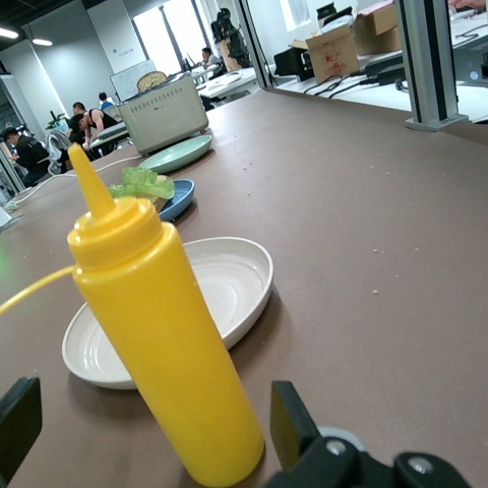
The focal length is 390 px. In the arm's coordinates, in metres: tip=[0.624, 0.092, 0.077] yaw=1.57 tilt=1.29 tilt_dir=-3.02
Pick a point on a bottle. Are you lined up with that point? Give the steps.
Bottle: pixel (163, 336)
Spot straight below the gripper: (159, 388)
Gap right in the image ≈ 0.010 m
Gap up in the image ≈ 0.006 m
Image right, in the arm's axes = (cos(yaw), sin(yaw)) = (cos(1.57), sin(1.57)) = (0.001, 1.000)
Image up, in the arm's axes = (-sin(yaw), cos(yaw)) = (-1.000, 0.001)
Move = gap right × image right + gap up × image up = 0.010 × (0.001, 1.000) + 0.006 × (-1.000, 0.001) = (-0.006, 0.010) m
Target = tip + move = (0.624, 0.092) + (-0.006, 0.010) = (0.618, 0.102) m
Length of the move = √((-0.006)² + 0.010²) = 0.012 m
Lined up (within 0.02 m)? 0.012 < 0.02, so yes
